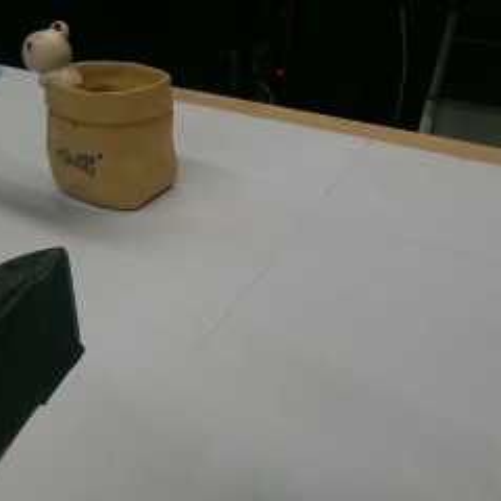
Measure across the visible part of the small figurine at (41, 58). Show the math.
True span ≈ 2.4 cm
Edge pixels: (26, 63), (69, 52)
Span in the image = sqrt((69 - 26)^2 + (63 - 52)^2) = 44 px
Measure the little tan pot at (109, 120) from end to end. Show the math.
True span ≈ 7.8 cm
Edge pixels: (46, 134), (172, 134)
Span in the image = 172 - 46 = 126 px
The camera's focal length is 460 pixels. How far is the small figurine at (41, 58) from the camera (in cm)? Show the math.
Distance = focal length * true span / span in the image = 460 * 2.4 / 44 = 25.1 cm
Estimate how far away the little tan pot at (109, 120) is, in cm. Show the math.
Distance = focal length * true span / span in the image = 460 * 7.8 / 126 = 28.5 cm
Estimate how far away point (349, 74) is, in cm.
173.1
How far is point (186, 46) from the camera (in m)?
1.418
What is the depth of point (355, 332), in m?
0.210
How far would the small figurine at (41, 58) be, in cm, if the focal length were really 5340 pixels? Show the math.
Distance = focal length * true span / span in the image = 5340 * 2.4 / 44 = 291.3 cm
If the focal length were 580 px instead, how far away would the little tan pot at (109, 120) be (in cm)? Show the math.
Distance = focal length * true span / span in the image = 580 * 7.8 / 126 = 35.9 cm
